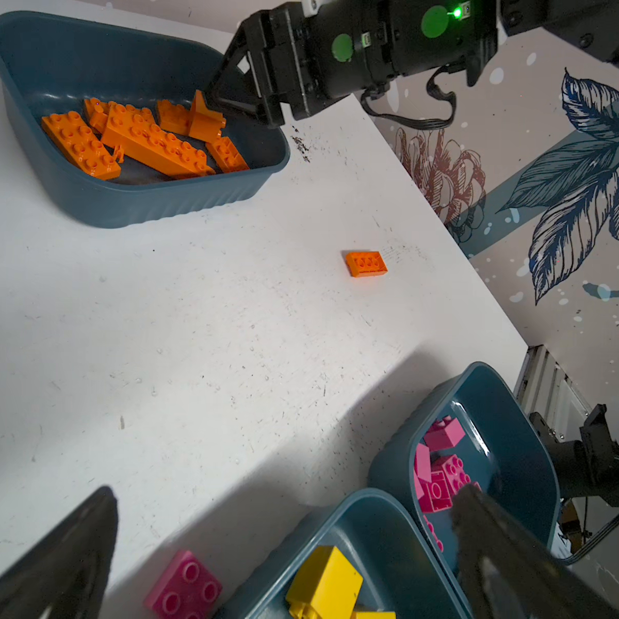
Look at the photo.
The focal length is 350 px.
In this photo, the way the pink lego at pixel (185,591) must go, left or right, to reach the orange brick at pixel (65,127) is left.
To line the small pink brick at pixel (443,437) up with the gripper, the robot's other arm would have to move it in this image to the left.
Pushing the orange brick at pixel (65,127) to the pink lego at pixel (185,591) moves it, in depth from the camera, closer
